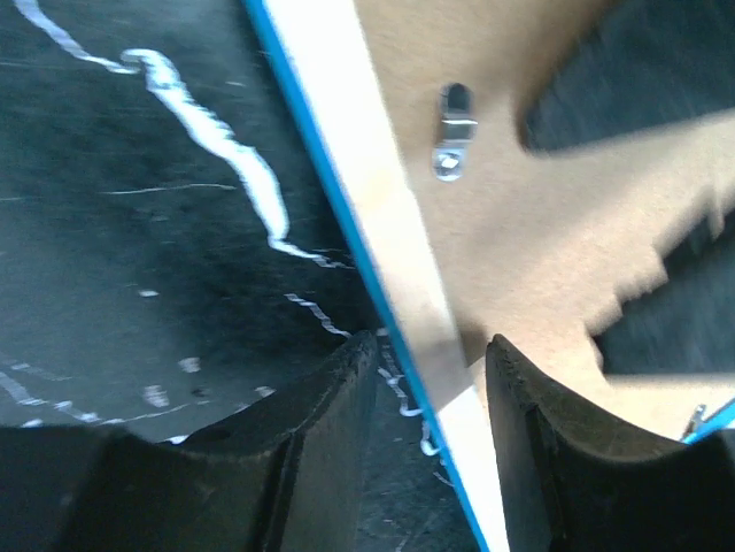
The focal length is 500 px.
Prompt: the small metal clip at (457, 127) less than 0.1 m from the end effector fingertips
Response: Yes.

